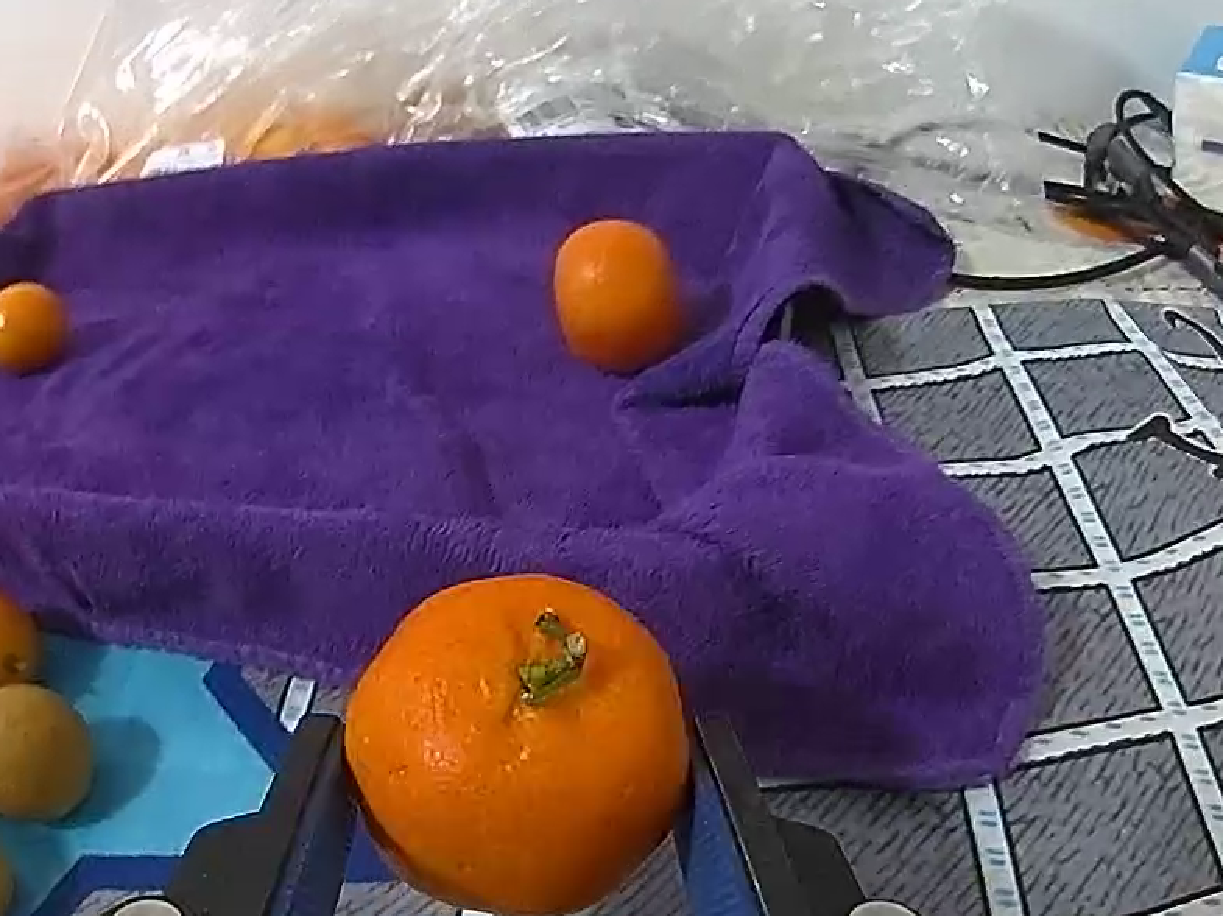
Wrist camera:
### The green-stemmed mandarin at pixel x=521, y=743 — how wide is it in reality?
The green-stemmed mandarin at pixel x=521, y=743: about 3.8cm.

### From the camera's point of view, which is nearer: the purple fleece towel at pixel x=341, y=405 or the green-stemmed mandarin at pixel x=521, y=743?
Pretty sure it's the green-stemmed mandarin.

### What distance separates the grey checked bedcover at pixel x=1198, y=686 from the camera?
Its depth is about 14.6cm.

